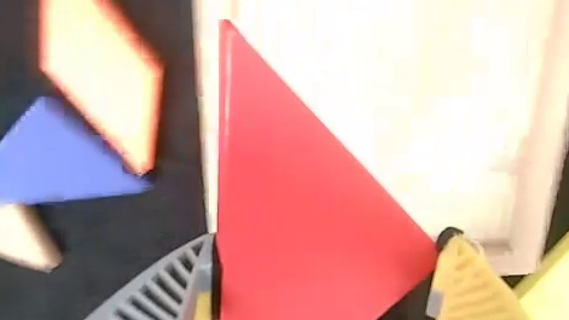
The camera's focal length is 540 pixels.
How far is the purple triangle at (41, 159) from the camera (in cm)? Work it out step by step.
Actual size ≈ 3.5 cm
Edge pixels: (35, 101), (46, 203)
Apparent size = √((46 - 35)² + (203 - 101)²) = 103 px
Distance from the camera = focal length × actual size / apparent size = 540 × 3.5 / 103 = 18.3 cm
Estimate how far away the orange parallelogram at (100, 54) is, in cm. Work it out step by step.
Actual size ≈ 3.3 cm
Edge pixels: (58, 89), (134, 28)
Apparent size = √((134 - 58)² + (89 - 28)²) = 97 px
Distance from the camera = focal length × actual size / apparent size = 540 × 3.3 / 97 = 18.4 cm
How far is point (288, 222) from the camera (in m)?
0.125
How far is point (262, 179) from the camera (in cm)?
12.0
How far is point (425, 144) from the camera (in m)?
0.198
